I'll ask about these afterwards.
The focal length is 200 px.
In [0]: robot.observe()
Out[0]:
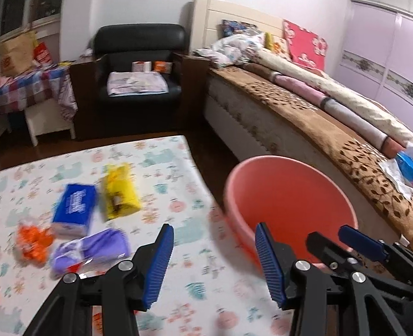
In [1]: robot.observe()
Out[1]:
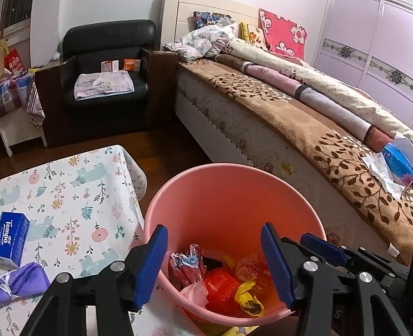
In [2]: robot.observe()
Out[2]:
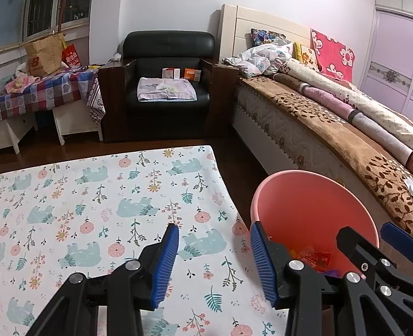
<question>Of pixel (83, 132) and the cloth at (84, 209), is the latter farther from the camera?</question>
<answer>no</answer>
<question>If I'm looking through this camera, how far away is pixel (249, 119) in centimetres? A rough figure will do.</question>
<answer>approximately 117 centimetres</answer>
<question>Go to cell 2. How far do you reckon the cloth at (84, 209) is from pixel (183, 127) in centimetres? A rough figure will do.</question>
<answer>approximately 111 centimetres</answer>
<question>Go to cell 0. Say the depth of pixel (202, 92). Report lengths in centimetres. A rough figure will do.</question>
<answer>approximately 128 centimetres</answer>
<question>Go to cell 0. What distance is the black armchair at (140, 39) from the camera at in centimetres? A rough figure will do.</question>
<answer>approximately 131 centimetres</answer>
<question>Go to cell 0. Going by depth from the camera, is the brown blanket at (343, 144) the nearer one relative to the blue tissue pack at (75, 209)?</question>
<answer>no</answer>
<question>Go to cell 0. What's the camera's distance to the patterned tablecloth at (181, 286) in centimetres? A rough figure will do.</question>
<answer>approximately 19 centimetres</answer>
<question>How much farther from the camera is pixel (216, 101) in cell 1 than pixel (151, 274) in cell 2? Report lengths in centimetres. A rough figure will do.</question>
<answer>78 centimetres</answer>
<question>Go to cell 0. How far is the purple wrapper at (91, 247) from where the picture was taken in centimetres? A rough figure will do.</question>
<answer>approximately 18 centimetres</answer>
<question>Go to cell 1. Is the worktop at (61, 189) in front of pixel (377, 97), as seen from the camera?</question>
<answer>yes</answer>
